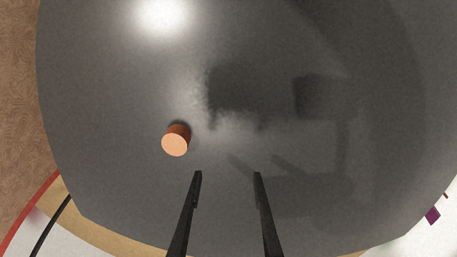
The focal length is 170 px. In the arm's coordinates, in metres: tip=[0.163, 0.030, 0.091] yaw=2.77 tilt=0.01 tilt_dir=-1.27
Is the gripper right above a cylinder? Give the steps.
Cylinder: pixel (176, 140)
Spot straight below the gripper: (228, 141)
Error right in the image ≈ -0.052 m
Error up in the image ≈ 0.012 m
Image right, in the arm's axes = (cos(yaw), sin(yaw)) = (cos(2.77), sin(2.77)) = (-0.932, 0.363)
Image up, in the arm's axes = (-sin(yaw), cos(yaw)) = (-0.363, -0.932)
Move = error right × image right + error up × image up = -0.052 × (-0.932, 0.363) + 0.012 × (-0.363, -0.932) = (0.044, -0.030) m
Goal = tip + move = (0.163, 0.030) + (0.044, -0.030) = (0.207, 0.000) m
Distance to move = √(0.044² + (-0.030)²) = 0.053 m
Lined up (within 0.02 m)? 0.053 ≥ 0.02, so no
